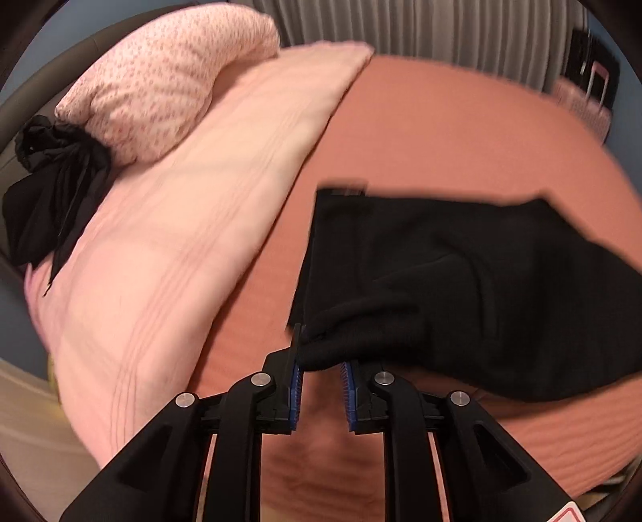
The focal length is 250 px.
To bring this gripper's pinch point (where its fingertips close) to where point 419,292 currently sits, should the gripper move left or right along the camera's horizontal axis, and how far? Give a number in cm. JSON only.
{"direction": "right", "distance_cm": 7.8}

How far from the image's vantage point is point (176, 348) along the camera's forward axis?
6.74 inches

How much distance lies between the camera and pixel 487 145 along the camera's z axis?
35.0cm

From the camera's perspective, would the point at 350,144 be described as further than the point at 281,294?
Yes

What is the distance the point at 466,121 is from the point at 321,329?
21.62 inches

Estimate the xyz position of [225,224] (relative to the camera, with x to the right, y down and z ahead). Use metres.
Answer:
(-0.099, -0.046, 0.237)

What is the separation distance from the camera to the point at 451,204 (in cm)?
25.8

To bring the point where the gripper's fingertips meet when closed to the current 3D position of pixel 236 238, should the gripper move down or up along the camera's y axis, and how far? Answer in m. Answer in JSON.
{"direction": "up", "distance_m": 0.066}

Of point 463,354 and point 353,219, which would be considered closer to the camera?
point 463,354

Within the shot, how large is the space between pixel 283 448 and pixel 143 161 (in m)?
0.528

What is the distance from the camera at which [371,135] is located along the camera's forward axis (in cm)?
37.4

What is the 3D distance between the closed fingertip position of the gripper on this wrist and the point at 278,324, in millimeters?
98

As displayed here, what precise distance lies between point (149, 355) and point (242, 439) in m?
0.157

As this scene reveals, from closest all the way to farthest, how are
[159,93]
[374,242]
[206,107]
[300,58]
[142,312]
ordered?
1. [142,312]
2. [374,242]
3. [159,93]
4. [206,107]
5. [300,58]

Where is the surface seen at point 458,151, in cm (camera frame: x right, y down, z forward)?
(22.0, -19.5, 33.8)

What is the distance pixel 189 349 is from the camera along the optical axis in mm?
182

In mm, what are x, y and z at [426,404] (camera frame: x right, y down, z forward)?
(32, 42, 67)

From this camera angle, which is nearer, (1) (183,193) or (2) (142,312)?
(2) (142,312)

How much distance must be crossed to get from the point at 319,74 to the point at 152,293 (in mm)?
610

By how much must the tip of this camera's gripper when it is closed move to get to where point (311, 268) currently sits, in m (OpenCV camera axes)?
(-0.010, -0.037, 0.080)

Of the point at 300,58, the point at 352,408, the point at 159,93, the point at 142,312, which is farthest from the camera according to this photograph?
the point at 300,58

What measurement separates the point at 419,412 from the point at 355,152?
1.188 feet

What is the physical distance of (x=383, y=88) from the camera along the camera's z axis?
51.8 centimetres

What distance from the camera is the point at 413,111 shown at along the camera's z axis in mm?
427

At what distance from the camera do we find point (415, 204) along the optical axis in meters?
0.259

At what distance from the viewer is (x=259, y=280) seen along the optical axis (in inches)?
9.65

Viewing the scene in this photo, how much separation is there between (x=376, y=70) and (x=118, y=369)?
973mm
